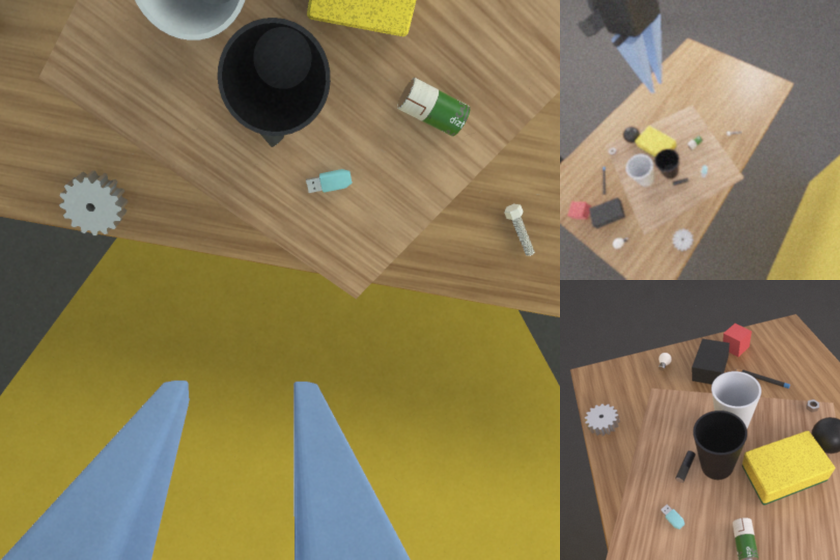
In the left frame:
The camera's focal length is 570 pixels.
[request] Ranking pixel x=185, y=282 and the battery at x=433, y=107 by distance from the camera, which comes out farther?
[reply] pixel x=185, y=282
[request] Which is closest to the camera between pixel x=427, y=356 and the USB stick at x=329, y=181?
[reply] USB stick at x=329, y=181
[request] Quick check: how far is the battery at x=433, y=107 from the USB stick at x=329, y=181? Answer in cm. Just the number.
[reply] 10.4
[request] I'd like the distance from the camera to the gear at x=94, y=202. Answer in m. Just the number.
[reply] 0.497
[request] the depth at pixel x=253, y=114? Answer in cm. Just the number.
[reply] 39.6
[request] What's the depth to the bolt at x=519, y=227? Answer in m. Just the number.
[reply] 0.491
